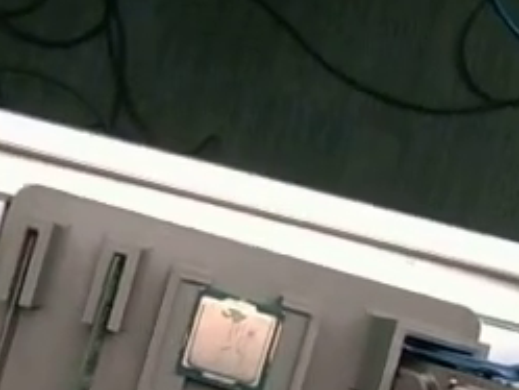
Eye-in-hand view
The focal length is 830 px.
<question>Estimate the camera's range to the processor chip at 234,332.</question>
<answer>33.7 centimeters</answer>
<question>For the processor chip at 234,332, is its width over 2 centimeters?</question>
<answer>yes</answer>
